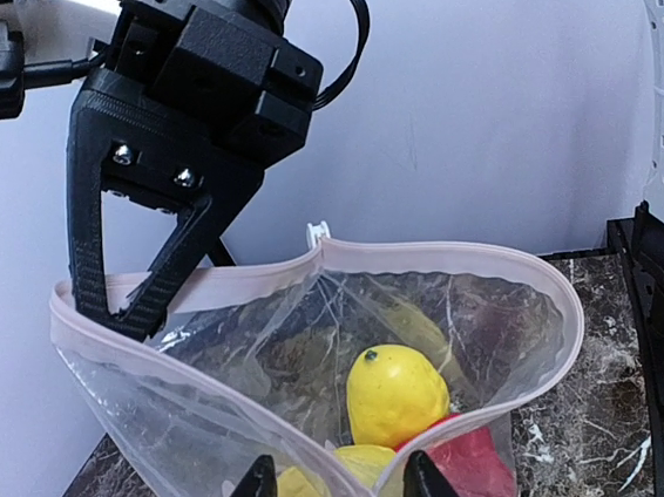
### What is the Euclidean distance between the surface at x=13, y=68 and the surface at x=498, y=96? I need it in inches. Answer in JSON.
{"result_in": 20.0}

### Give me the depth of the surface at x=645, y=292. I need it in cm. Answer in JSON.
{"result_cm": 35.6}

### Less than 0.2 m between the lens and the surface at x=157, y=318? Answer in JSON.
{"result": true}

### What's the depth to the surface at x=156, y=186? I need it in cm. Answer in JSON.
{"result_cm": 11.8}

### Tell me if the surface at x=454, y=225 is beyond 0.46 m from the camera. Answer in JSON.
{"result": true}

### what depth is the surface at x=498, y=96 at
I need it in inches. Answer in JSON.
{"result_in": 18.3}

